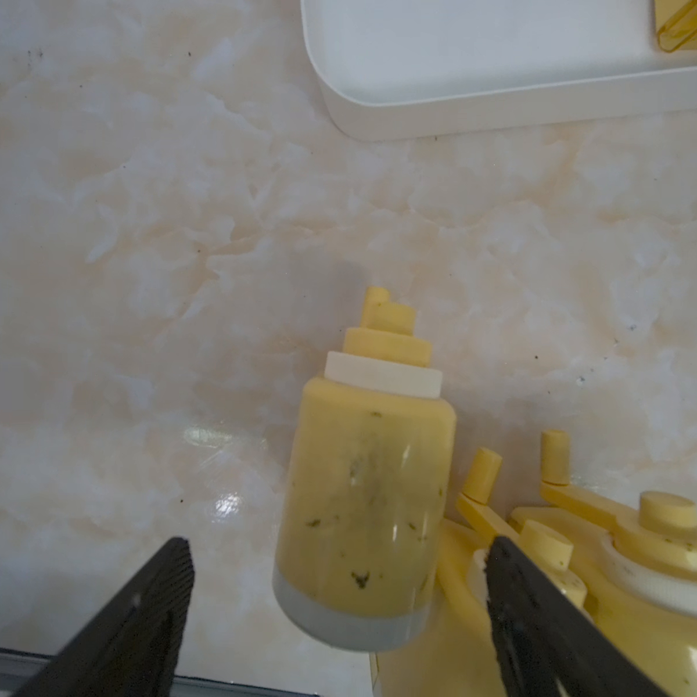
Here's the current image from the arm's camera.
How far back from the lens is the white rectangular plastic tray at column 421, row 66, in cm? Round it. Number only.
18
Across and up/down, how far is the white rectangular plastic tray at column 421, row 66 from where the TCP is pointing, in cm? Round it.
right 4, then up 11
